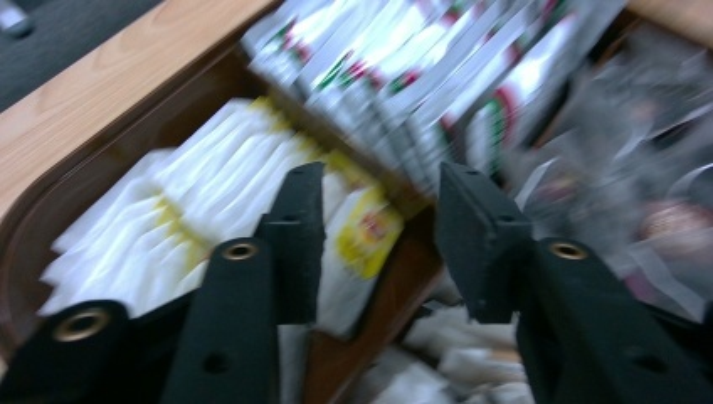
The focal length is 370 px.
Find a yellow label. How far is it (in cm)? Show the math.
Pixel: (367, 236)
Opposite edges: (349, 268), (386, 206)
Apparent span = √((386 - 349)² + (268 - 206)²) = 72 px
Real span ≈ 3.1 cm
Depth = focal length × real span / apparent span = 370 × 3.1 / 72 = 15.9 cm
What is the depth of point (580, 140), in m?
0.137
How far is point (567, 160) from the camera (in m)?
0.127
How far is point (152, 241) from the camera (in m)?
0.143
